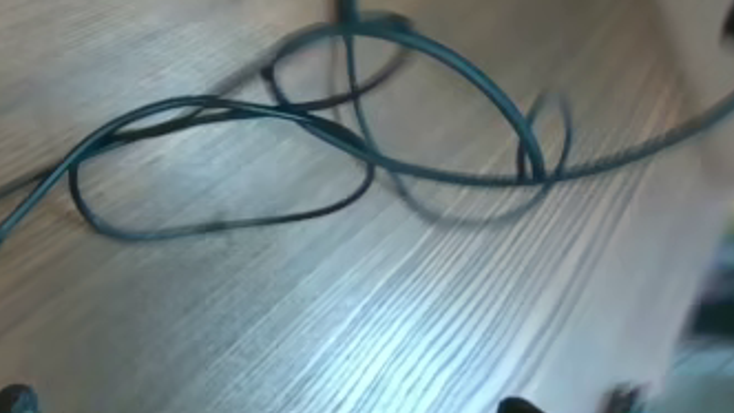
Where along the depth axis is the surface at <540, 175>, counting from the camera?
around 54.4 cm
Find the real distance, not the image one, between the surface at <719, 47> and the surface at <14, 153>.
around 75.1 cm
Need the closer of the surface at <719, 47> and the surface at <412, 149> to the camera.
the surface at <412, 149>
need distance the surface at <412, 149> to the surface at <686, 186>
around 44.6 cm
